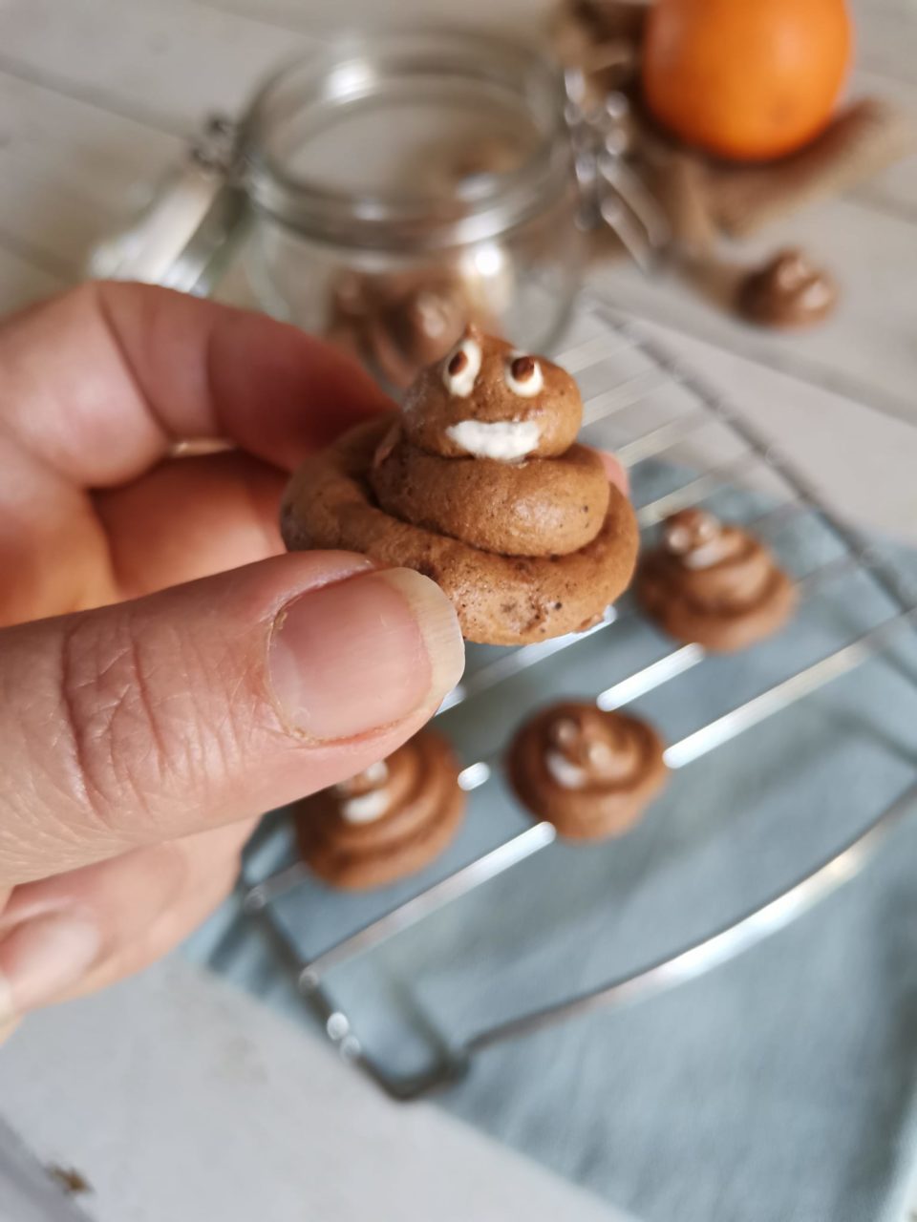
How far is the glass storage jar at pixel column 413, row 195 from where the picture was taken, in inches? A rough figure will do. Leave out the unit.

19

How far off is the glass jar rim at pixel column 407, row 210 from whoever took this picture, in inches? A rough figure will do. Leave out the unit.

16

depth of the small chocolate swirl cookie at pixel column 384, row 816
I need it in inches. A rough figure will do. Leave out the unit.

15

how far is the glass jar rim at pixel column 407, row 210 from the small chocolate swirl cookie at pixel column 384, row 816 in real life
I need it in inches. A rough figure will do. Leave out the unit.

6

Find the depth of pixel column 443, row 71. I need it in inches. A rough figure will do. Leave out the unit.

19

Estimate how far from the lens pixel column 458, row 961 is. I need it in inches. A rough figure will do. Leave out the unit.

15

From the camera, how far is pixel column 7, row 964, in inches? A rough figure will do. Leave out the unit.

13

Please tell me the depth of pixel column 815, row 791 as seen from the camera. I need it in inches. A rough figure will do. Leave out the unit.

15

